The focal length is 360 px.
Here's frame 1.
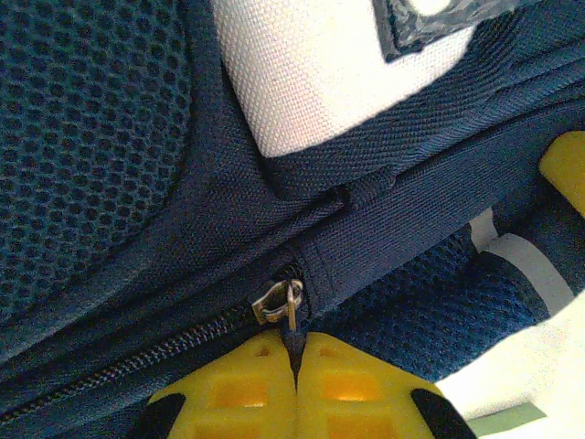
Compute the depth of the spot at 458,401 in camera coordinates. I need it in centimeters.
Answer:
17.5 centimeters
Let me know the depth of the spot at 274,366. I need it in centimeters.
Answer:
7.3 centimeters
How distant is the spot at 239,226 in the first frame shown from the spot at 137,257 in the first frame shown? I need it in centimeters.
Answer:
2.3 centimeters
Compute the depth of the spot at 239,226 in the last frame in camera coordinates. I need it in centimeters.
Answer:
8.5 centimeters
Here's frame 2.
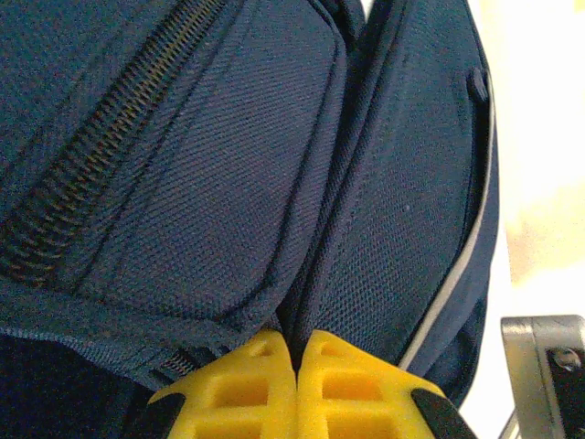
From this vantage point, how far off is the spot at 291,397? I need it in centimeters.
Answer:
6.3 centimeters
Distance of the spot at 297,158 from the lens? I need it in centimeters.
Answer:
10.4 centimeters
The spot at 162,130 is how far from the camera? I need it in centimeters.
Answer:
8.4 centimeters
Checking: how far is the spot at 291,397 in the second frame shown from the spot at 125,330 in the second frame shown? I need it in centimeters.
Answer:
3.5 centimeters
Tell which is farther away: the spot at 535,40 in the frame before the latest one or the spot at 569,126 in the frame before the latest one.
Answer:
The spot at 569,126 in the frame before the latest one
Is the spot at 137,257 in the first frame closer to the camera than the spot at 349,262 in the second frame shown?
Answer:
Yes
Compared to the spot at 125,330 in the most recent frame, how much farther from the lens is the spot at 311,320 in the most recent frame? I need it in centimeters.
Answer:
2.2 centimeters
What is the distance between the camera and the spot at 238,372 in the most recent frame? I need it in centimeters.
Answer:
7.2 centimeters
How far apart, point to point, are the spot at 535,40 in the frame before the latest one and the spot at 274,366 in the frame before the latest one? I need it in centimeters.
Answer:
10.5 centimeters
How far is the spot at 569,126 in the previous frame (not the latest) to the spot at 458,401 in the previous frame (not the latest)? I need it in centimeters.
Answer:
13.4 centimeters
